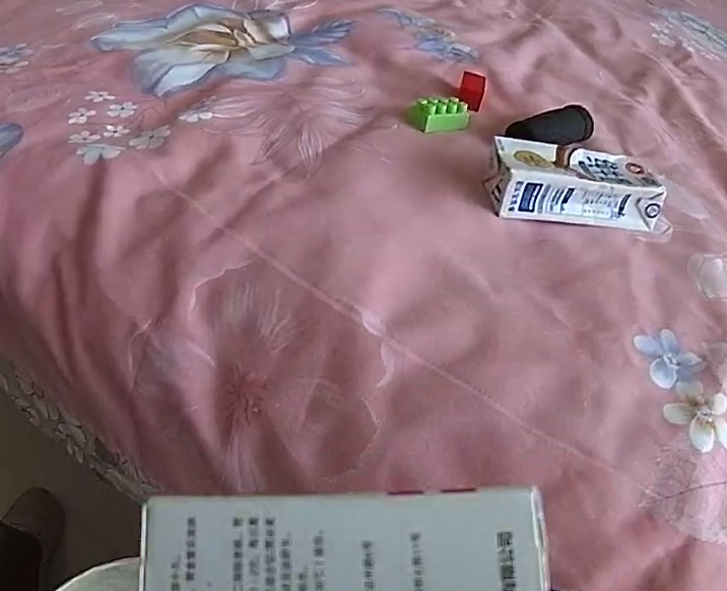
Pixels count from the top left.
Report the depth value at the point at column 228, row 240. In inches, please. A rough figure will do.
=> 14 inches
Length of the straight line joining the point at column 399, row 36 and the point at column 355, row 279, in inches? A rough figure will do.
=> 14 inches
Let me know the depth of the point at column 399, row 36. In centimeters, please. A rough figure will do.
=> 60 centimeters
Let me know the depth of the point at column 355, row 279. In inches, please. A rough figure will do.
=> 14 inches
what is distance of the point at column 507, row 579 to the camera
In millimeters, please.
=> 76 millimeters
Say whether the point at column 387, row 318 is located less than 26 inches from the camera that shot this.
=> yep
